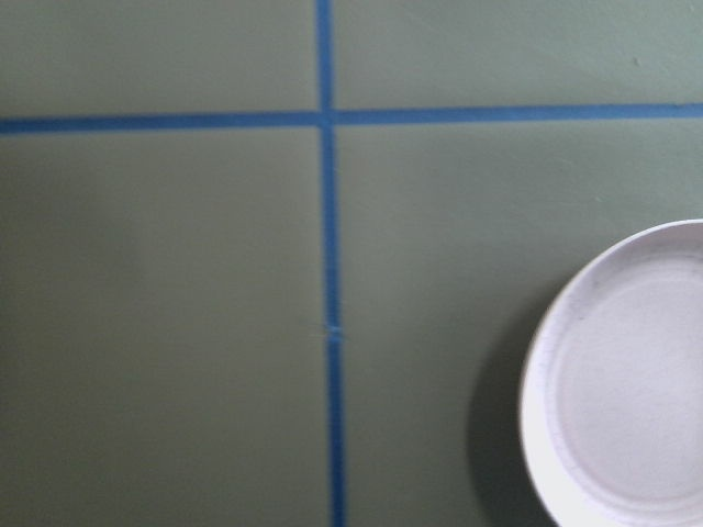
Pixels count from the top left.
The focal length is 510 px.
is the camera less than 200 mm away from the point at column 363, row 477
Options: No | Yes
No
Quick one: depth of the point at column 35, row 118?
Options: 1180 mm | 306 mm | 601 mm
306 mm
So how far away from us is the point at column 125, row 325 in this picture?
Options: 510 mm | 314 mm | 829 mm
314 mm
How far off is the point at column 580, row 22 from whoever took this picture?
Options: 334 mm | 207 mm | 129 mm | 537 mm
334 mm
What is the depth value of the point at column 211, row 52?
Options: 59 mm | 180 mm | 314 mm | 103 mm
314 mm
